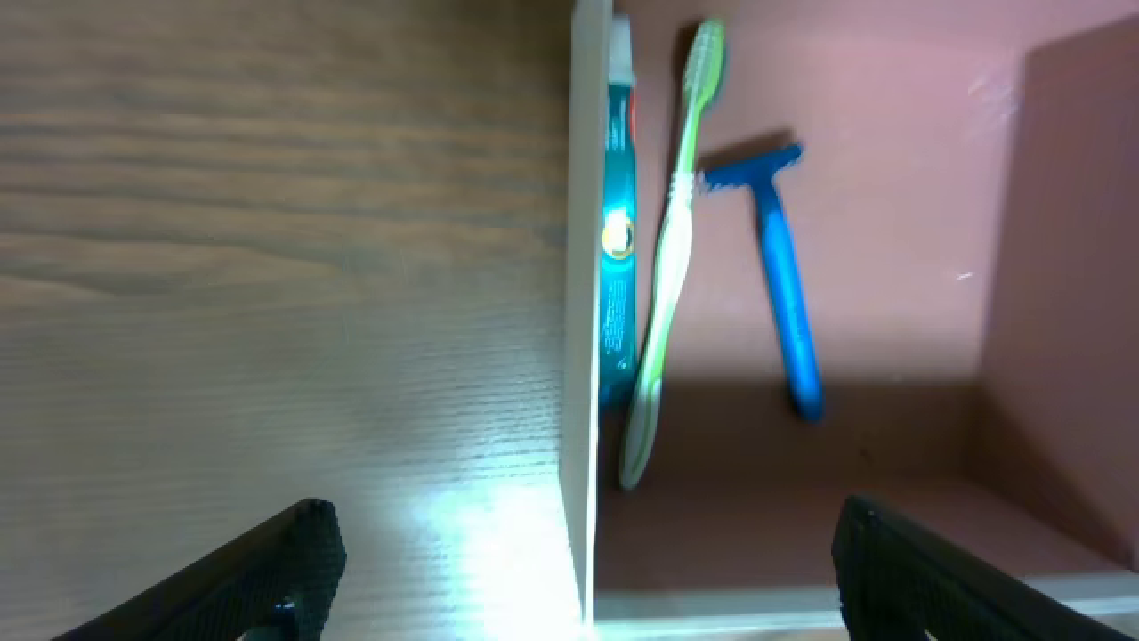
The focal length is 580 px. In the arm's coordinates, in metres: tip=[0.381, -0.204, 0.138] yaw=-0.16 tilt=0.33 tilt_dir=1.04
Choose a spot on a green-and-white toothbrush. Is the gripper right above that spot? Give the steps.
Green-and-white toothbrush: at (705, 56)
Spot straight below the gripper: (526, 351)
Error right in the picture ≈ 0.065 m
Error up in the picture ≈ 0.115 m
Picture right, in the arm's axes = (cos(yaw), sin(yaw)) = (cos(-0.16), sin(-0.16)) = (0.987, -0.159)
Picture up, in the arm's axes = (-sin(yaw), cos(yaw)) = (0.159, 0.987)
Move = error right · picture right + error up · picture up = 0.065 · (0.987, -0.159) + 0.115 · (0.159, 0.987) = (0.082, 0.103) m
New position = tip + move = (0.381, -0.204) + (0.082, 0.103) = (0.463, -0.101) m
Length of the move = √(0.082² + 0.103²) = 0.132 m
Lined up (within 0.02 m)? 0.132 ≥ 0.02, so no
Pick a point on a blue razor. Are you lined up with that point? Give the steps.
Blue razor: at (753, 171)
Spot straight below the gripper: (526, 351)
Error right in the picture ≈ 0.088 m
Error up in the picture ≈ 0.074 m
Picture right, in the arm's axes = (cos(yaw), sin(yaw)) = (cos(-0.16), sin(-0.16)) = (0.987, -0.159)
Picture up, in the arm's axes = (-sin(yaw), cos(yaw)) = (0.159, 0.987)
Move = error right · picture right + error up · picture up = 0.088 · (0.987, -0.159) + 0.074 · (0.159, 0.987) = (0.099, 0.059) m
New position = tip + move = (0.381, -0.204) + (0.099, 0.059) = (0.480, -0.145) m
Length of the move = √(0.099² + 0.059²) = 0.115 m
Lined up (within 0.02 m)? 0.115 ≥ 0.02, so no
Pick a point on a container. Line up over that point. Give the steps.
Container: at (954, 104)
Spot straight below the gripper: (526, 351)
Error right in the picture ≈ 0.177 m
Error up in the picture ≈ 0.104 m
Picture right, in the arm's axes = (cos(yaw), sin(yaw)) = (cos(-0.16), sin(-0.16)) = (0.987, -0.159)
Picture up, in the arm's axes = (-sin(yaw), cos(yaw)) = (0.159, 0.987)
Move = error right · picture right + error up · picture up = 0.177 · (0.987, -0.159) + 0.104 · (0.159, 0.987) = (0.191, 0.075) m
New position = tip + move = (0.381, -0.204) + (0.191, 0.075) = (0.572, -0.129) m
Length of the move = √(0.191² + 0.075²) = 0.205 m
Already lined up (within 0.02 m)? 0.205 ≥ 0.02, so no
